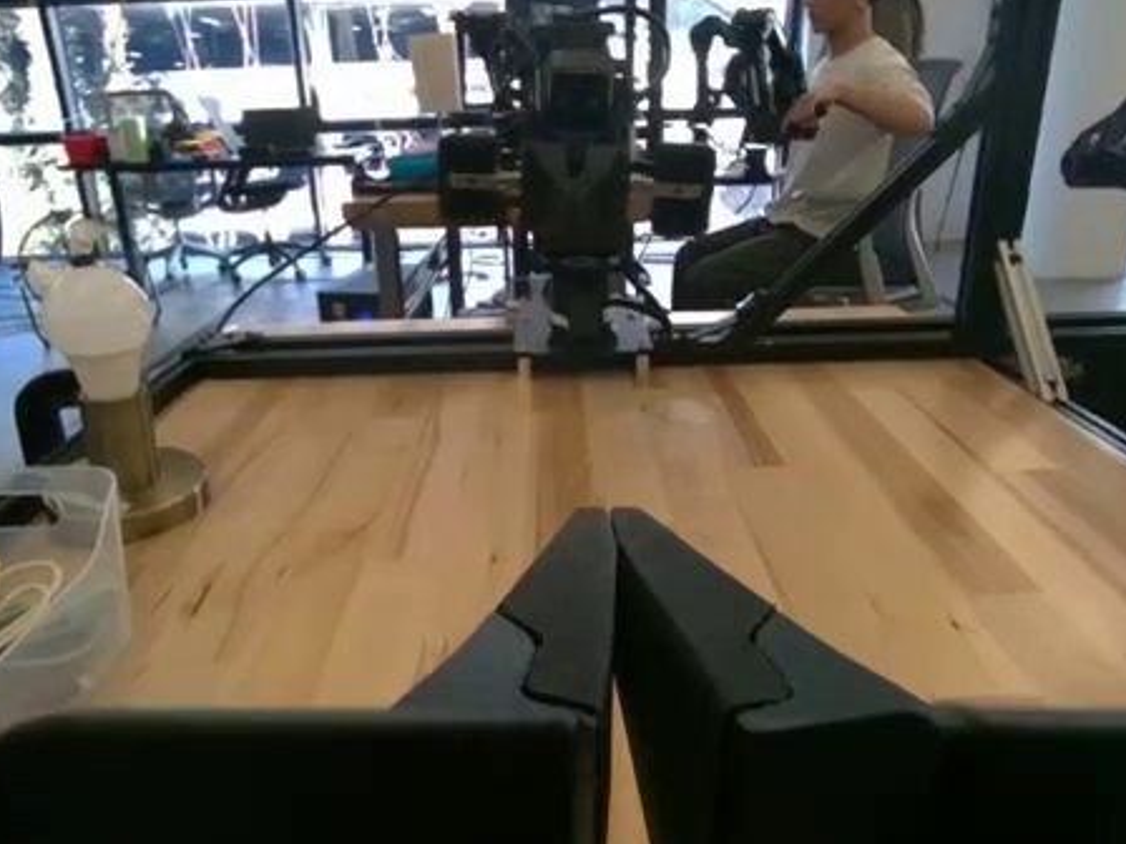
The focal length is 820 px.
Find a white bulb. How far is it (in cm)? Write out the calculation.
Pixel: (94, 305)
Endpoints: (81, 390), (107, 267)
Size in the image = sqrt((107 - 81)^2 + (390 - 267)^2) = 126 px
Physical size ≈ 7.4 cm
Distance = focal length * physical size / size in the image = 820 * 7.4 / 126 = 48.2 cm
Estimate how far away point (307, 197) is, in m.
4.206
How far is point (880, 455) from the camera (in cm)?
55.9
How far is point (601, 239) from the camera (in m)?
0.567
